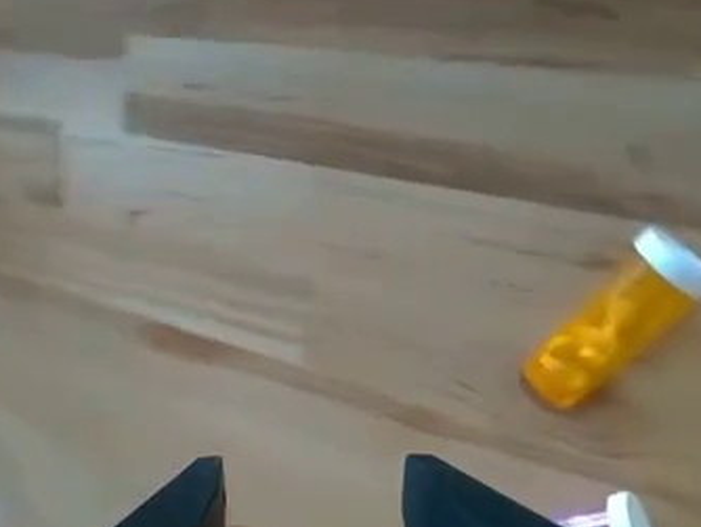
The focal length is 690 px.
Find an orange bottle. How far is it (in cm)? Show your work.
Pixel: (620, 322)
Endpoints: (539, 401), (692, 248)
Span in pixels = √((692 − 539)² + (401 − 248)²) = 216 px
Actual span ≈ 6.9 cm
Depth = focal length × actual span ÷ span in pixels = 690 × 6.9 ÷ 216 = 22.0 cm
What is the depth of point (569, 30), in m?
0.224
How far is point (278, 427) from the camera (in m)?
0.324
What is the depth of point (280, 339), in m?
0.312
